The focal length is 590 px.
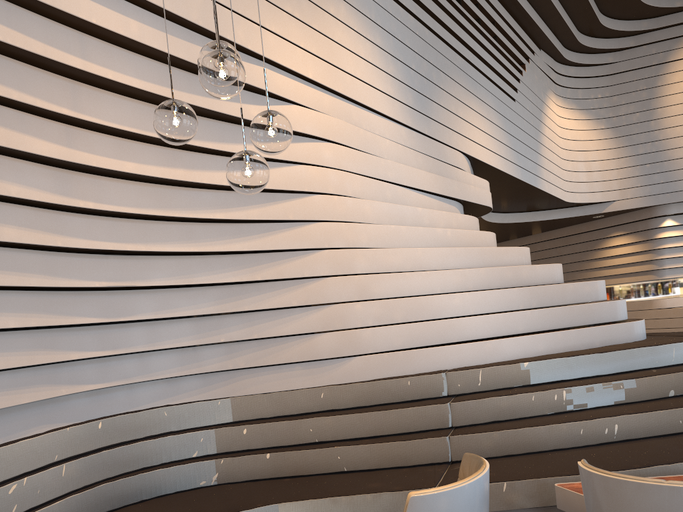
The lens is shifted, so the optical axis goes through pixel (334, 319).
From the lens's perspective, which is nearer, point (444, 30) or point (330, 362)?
point (330, 362)

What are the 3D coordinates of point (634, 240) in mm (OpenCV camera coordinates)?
(5474, -1447, 10731)

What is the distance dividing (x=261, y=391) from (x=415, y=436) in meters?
1.02

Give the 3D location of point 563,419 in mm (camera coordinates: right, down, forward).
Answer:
(1469, 637, 3768)

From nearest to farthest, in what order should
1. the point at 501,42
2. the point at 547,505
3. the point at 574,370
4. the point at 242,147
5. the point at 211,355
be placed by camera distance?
1. the point at 547,505
2. the point at 242,147
3. the point at 211,355
4. the point at 574,370
5. the point at 501,42

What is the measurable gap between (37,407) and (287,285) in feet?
5.18

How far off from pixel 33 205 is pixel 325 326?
185cm

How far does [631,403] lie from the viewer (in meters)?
4.05

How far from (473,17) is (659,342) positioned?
4517 millimetres

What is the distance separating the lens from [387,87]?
4662mm

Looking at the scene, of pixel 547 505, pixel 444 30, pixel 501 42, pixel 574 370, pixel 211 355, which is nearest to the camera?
pixel 547 505

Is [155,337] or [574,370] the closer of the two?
[155,337]

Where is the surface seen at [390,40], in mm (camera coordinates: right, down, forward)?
(453, -2267, 4771)

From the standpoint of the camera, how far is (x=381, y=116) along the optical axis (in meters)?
4.58

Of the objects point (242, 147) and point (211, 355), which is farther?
point (211, 355)

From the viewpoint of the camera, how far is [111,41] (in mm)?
2699

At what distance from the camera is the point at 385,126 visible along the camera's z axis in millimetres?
4608

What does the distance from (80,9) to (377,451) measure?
276cm

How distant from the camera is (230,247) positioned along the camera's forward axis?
3519 mm

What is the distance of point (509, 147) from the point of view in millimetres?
7290

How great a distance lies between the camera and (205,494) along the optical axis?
351 cm

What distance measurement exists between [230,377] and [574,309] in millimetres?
2750

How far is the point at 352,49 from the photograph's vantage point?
4.24m
